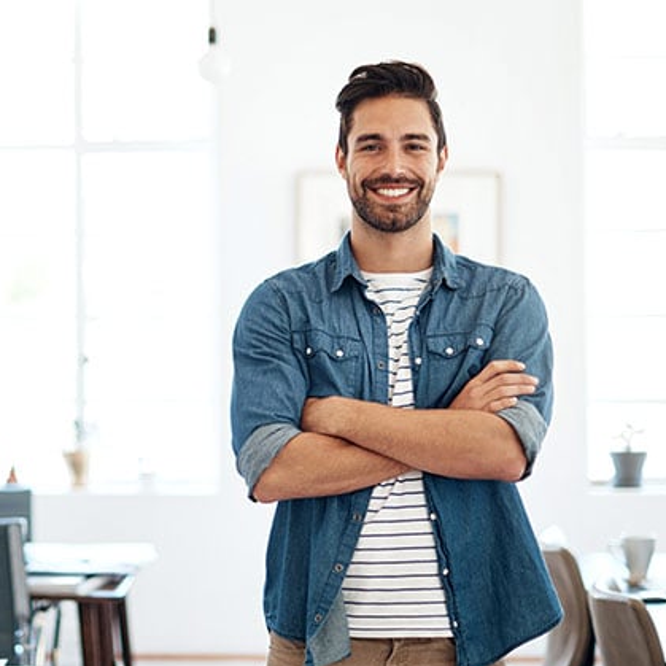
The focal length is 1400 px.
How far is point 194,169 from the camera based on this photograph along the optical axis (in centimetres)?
605

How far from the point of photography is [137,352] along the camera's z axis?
19.8ft

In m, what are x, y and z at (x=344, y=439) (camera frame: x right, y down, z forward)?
(0.02, 0.16, 2.18)

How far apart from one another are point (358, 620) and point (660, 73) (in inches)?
175

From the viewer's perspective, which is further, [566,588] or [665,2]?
[665,2]

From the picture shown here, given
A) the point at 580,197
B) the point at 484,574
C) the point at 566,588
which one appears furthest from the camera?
the point at 580,197

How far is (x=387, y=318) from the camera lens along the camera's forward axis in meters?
2.28

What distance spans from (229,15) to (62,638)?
2709 millimetres

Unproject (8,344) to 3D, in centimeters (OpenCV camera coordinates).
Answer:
(-141, 5, 606)

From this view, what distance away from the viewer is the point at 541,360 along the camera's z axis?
2.35 m

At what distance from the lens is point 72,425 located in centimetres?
599

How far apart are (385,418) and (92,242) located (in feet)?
13.3

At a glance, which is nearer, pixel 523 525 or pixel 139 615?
pixel 523 525

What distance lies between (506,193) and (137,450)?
1909 mm

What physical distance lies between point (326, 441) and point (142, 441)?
156 inches

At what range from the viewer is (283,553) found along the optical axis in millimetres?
2201

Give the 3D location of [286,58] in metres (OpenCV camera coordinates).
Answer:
(-0.19, -1.13, 5.73)

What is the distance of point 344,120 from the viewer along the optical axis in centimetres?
230

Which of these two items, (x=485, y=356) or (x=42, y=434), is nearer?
(x=485, y=356)

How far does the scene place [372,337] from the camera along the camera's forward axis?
7.44 ft

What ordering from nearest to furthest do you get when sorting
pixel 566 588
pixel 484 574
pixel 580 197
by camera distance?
pixel 484 574
pixel 566 588
pixel 580 197

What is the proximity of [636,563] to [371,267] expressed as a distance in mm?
1859

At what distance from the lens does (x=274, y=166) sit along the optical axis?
575cm
